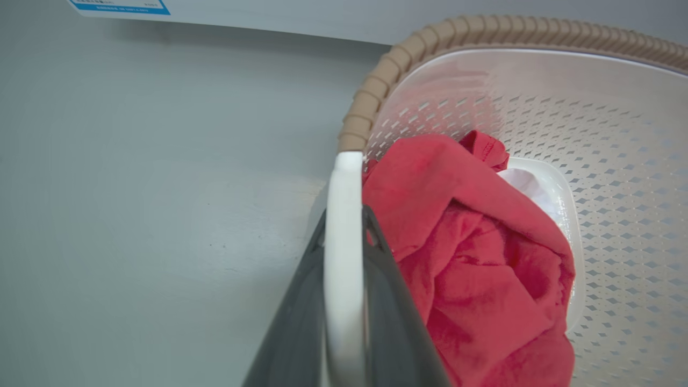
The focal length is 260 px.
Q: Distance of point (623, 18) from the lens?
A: Roughly 7.6 in.
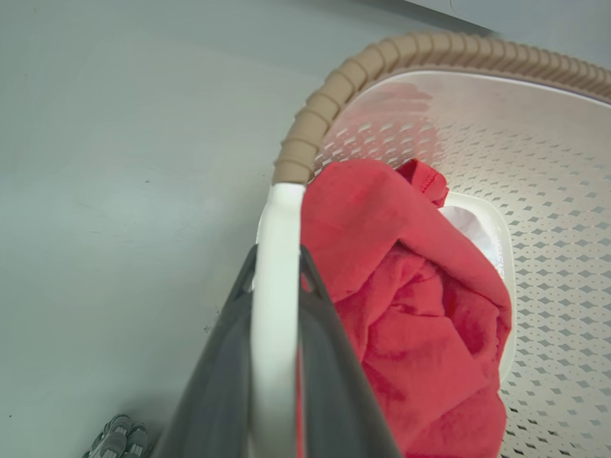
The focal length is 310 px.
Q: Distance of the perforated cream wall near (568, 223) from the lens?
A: Roughly 10.0 in.
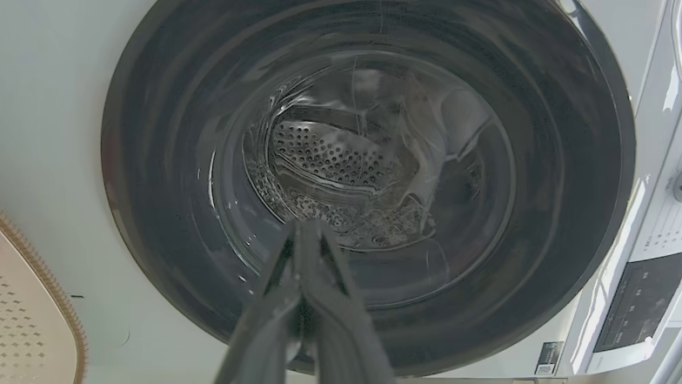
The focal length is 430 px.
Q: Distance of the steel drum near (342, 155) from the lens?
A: Roughly 17.6 in.
